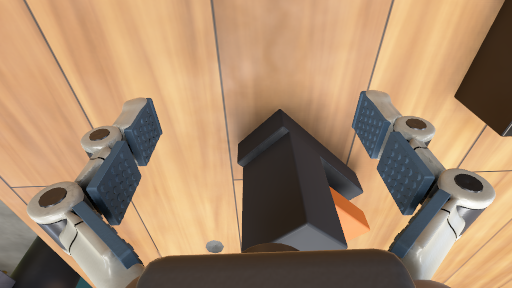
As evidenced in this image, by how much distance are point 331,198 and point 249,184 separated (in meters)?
0.068

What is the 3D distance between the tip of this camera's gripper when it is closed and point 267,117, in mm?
111

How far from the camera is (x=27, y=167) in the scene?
0.284 meters

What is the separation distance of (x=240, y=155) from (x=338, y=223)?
10.7cm

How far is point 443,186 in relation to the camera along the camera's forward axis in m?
0.084

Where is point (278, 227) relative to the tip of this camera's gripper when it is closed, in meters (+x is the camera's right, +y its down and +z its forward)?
(0.014, 0.072, 0.031)

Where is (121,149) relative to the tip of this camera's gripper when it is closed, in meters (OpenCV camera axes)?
(-0.053, 0.019, -0.037)

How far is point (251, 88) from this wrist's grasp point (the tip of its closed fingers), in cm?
9.5

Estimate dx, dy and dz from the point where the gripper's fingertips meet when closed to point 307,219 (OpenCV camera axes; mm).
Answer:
(31, 63, 18)

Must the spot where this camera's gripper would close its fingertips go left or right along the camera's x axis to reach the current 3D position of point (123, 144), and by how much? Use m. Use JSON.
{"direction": "left", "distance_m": 0.053}

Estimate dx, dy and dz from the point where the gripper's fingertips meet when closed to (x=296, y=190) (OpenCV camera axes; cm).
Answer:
(2.7, 4.9, 3.7)

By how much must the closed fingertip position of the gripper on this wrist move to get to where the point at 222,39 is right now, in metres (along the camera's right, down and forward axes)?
(-0.026, -0.064, 0.062)

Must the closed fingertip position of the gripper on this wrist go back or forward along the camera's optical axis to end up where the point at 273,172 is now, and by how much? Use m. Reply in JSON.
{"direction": "forward", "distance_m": 0.068}

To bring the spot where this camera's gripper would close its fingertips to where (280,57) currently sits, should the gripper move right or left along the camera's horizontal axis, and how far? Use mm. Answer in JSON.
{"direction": "right", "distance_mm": 19}

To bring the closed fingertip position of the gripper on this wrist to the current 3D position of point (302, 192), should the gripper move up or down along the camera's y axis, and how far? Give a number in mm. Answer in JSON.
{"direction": "down", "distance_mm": 49}

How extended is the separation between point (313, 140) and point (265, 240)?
119mm

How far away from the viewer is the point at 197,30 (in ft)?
0.644

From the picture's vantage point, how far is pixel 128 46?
7.98 inches

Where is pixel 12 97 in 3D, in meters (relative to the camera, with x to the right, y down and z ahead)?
(-0.214, -0.041, 0.229)

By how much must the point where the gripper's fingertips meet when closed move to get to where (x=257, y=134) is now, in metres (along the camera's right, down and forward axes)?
(0.001, 0.008, 0.107)
